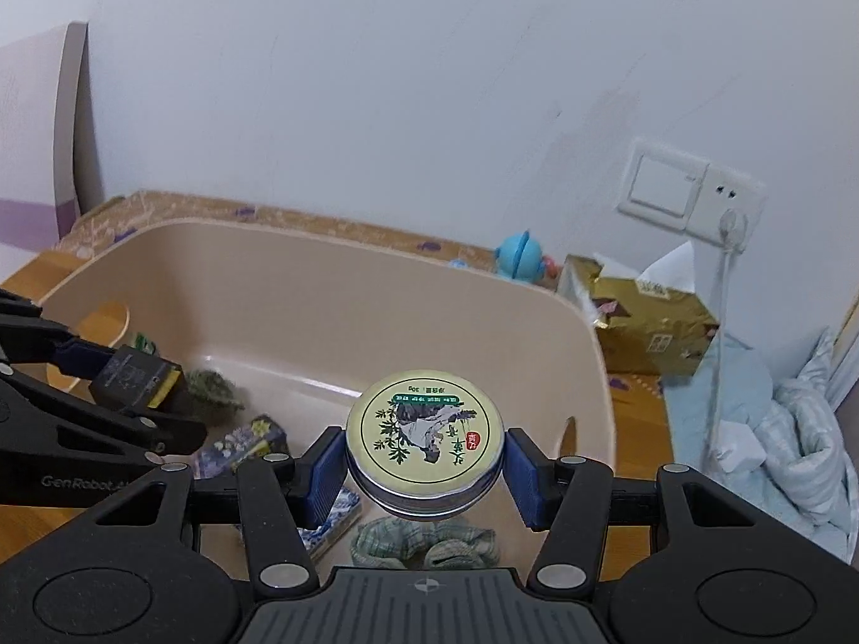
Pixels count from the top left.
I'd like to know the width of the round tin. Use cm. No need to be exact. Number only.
5

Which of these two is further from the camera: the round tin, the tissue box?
tissue box

